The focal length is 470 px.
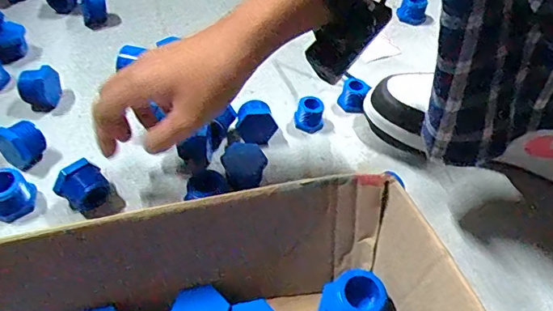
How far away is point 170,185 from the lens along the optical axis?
410 mm

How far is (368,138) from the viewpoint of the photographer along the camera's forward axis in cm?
47.2

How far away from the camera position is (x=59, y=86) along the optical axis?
46.8 cm

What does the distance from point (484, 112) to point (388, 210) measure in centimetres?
9.7

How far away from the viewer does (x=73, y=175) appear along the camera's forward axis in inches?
14.46

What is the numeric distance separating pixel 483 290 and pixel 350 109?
0.721 ft

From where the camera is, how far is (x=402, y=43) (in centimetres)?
57.1

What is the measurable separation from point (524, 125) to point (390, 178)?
0.472 feet

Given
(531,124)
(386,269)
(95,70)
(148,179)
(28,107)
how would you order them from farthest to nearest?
1. (95,70)
2. (28,107)
3. (148,179)
4. (531,124)
5. (386,269)

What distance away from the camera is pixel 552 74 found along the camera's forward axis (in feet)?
1.089

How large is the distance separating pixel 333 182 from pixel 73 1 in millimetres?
438

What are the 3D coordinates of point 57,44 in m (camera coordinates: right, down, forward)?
(-0.244, -0.124, 0.529)

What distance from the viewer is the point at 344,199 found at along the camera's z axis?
0.299 m

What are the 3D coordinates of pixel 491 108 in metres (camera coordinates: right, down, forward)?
(0.145, -0.031, 0.320)

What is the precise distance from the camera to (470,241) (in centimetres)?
39.9

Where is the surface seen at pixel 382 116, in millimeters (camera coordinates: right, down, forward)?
(103, -38, 459)

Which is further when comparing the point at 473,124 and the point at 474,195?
the point at 474,195

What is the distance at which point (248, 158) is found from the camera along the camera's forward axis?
0.412 m

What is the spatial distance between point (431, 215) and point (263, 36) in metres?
0.217

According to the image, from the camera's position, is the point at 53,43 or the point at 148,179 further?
the point at 53,43

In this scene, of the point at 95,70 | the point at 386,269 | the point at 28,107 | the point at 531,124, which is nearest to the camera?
the point at 386,269

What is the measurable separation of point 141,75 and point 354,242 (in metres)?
0.187
